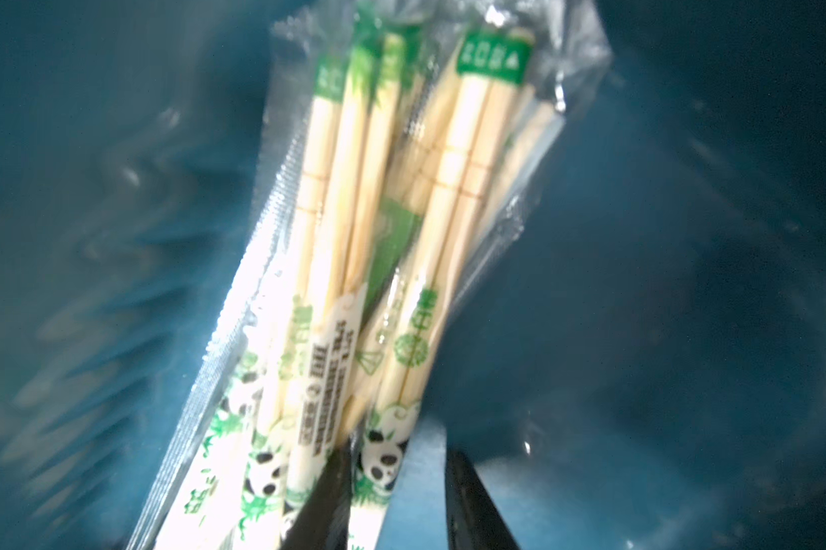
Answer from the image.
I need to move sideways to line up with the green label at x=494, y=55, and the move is 1.6 cm right.
